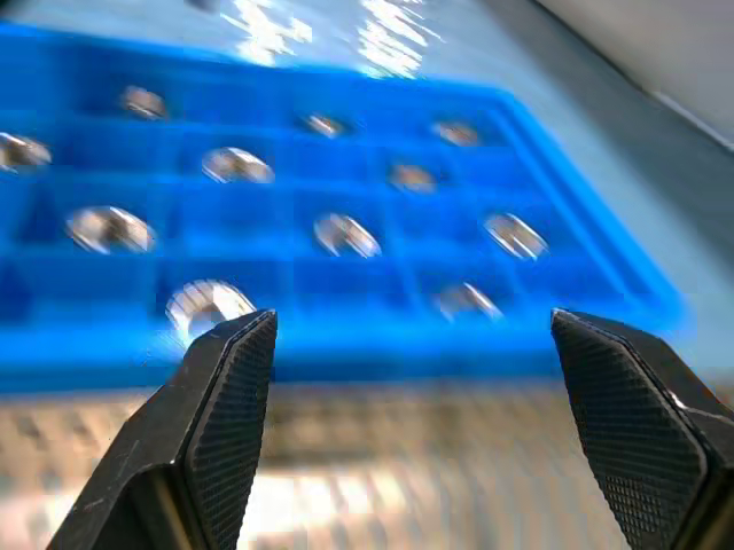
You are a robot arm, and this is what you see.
> For this image, is the camera closer to pixel 512,252 or not, when compared with pixel 604,454? Yes or no?
No.
> Give an estimate of the distance between pixel 249,416 and pixel 682,473. Roughly is fine.
The distance is about 68 mm.
> How far is pixel 682,473 from me, looking through this camera? Roughly is fine.
I'd estimate 62 mm.
> So how much further back is pixel 543,139 than pixel 249,416, then? Roughly is fine.
Something like 196 mm.
> How far away from the viewer does pixel 155,266 sit? Roughly is fine.
I'd say 180 mm.
> Does the gap between the lens and pixel 149,270 exceed 440 mm? Yes or no?
No.
